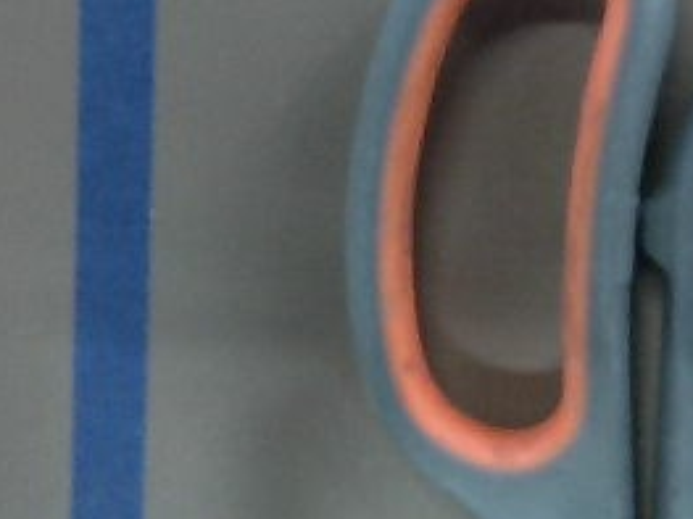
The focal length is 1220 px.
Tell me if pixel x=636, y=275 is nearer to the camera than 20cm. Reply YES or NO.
YES
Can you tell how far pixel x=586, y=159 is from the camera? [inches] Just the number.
5.6
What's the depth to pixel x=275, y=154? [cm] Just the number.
15.8
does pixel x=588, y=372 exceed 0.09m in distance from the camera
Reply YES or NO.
YES
